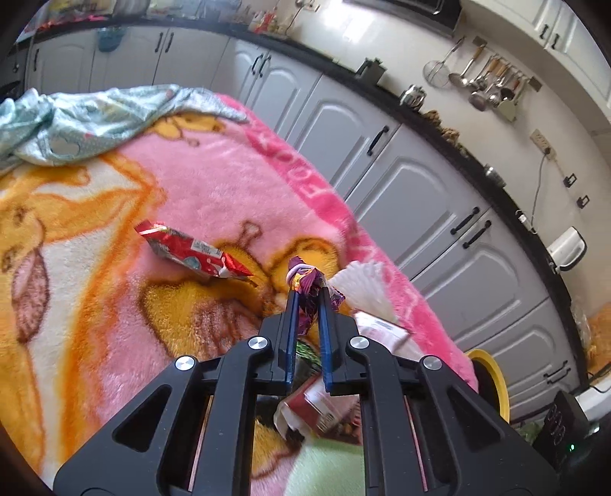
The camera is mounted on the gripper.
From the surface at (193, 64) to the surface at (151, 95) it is 1.17 metres.
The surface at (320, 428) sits 0.11 metres from the camera.
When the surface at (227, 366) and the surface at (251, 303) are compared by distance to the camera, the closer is the surface at (227, 366).
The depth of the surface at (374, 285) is 0.20 metres.
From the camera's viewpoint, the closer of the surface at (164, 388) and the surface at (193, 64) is the surface at (164, 388).
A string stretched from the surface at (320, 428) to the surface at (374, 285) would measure 0.13 metres.
